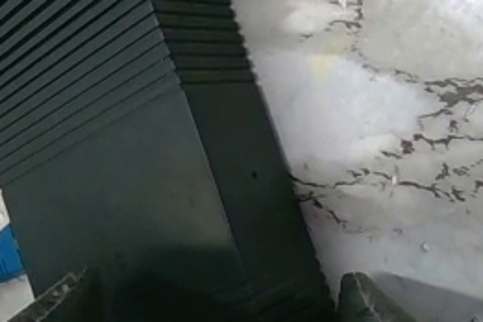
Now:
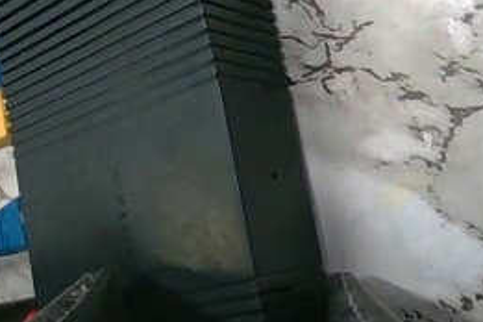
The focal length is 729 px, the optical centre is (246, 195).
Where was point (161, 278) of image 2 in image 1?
moved
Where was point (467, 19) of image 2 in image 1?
out of view
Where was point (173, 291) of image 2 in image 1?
moved
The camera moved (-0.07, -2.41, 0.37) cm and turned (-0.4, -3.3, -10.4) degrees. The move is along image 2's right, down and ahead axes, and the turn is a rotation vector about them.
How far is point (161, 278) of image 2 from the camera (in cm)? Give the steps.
Match in image 1: it moved, so can't triangulate
Estimated depth ≈ 14.7 cm
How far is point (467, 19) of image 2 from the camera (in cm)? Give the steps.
Match in image 1: out of view, so can't triangulate
Estimated depth ≈ 13.4 cm
